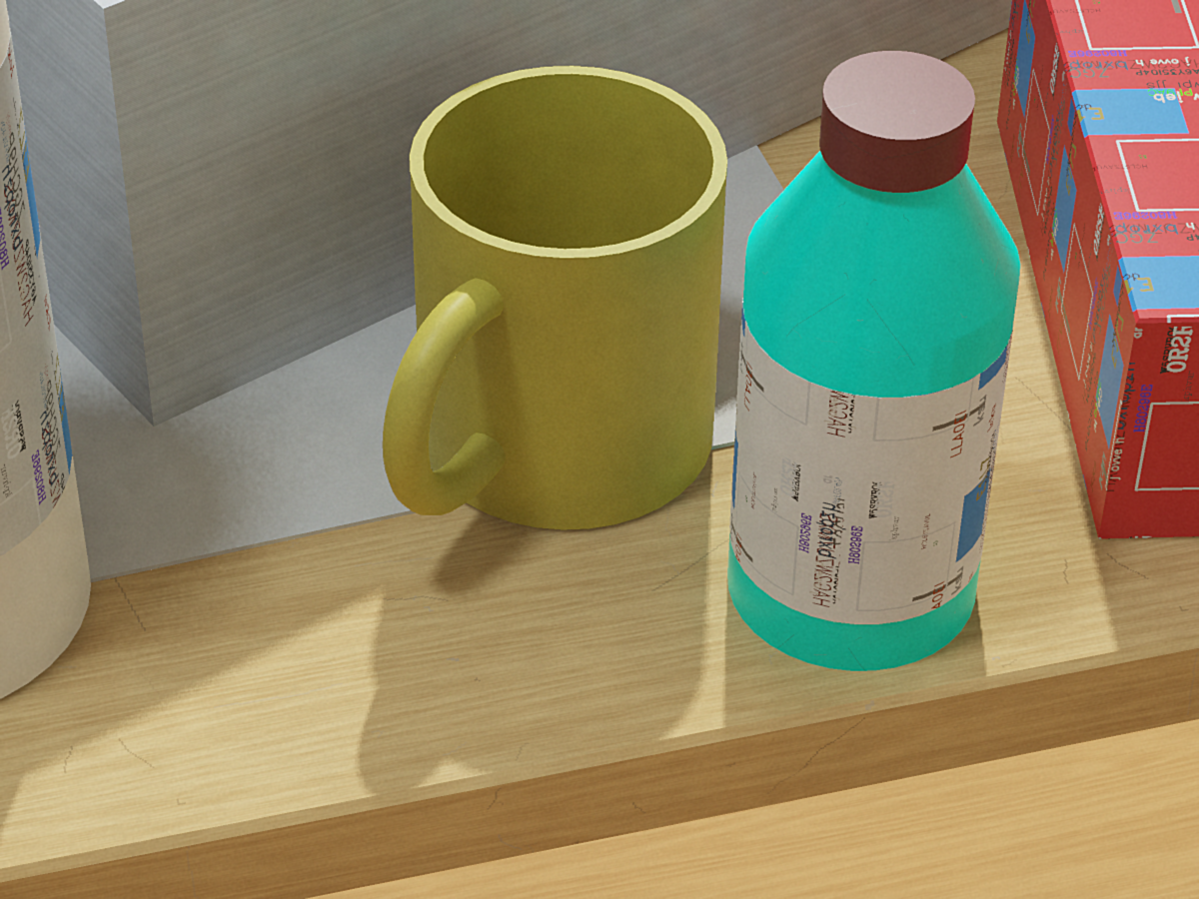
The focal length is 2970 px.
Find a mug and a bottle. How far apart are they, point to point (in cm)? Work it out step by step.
Mug: pixel (560, 332), depth ≈ 64.8 cm
Bottle: pixel (871, 378), depth ≈ 60.0 cm
Offset across the image ≈ 6.5 cm
Depth offset = 64.8 - 60.0 = 4.8 cm
Straight-line distance = √(offset across the image² + depth offset²) = √(6.5² + 4.8²) = 8.1 cm
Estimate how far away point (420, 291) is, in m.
0.671
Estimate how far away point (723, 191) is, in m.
0.657
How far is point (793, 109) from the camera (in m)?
0.801
